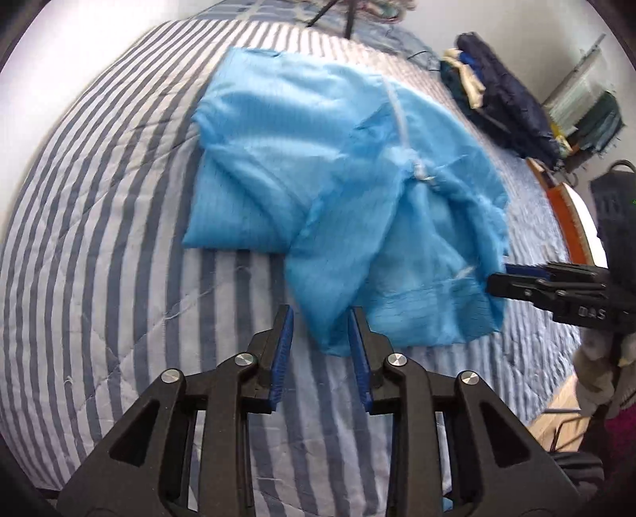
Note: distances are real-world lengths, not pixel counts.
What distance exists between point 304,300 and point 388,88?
0.734 feet

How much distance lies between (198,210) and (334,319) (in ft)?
0.32

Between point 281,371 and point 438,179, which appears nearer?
point 281,371

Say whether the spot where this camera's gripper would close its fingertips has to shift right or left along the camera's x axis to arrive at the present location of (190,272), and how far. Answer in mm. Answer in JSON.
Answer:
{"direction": "left", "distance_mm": 76}

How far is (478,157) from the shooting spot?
8.41 inches

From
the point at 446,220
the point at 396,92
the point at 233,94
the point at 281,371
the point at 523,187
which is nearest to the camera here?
the point at 281,371

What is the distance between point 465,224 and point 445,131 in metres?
0.11

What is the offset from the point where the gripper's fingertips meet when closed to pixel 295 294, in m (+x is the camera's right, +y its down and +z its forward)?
(-0.012, -0.012, 0.001)

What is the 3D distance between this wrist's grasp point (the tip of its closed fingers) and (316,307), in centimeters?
0.8

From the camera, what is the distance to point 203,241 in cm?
12.8

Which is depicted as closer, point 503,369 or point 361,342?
point 361,342

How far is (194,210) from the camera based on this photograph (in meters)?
0.13

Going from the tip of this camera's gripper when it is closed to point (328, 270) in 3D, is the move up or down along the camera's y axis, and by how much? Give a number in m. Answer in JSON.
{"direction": "up", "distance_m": 0.025}

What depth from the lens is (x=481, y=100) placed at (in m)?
0.33

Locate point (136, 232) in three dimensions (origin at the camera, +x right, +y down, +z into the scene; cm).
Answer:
(-11.9, -1.3, 12.8)

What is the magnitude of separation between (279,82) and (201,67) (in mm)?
146

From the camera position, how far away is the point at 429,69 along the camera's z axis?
51.7cm

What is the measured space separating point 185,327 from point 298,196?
3.99 inches

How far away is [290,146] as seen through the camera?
153 millimetres

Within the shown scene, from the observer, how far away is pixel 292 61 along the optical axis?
0.19m

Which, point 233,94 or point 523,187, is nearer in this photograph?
point 233,94

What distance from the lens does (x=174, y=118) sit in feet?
0.56

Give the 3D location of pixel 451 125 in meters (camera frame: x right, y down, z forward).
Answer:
(0.148, -0.140, 0.218)

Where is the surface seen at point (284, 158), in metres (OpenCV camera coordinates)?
(-0.022, -0.060, 0.149)

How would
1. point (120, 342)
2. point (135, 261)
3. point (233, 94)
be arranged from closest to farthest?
point (120, 342), point (135, 261), point (233, 94)

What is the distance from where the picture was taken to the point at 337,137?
0.551 ft

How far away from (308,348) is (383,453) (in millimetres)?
93
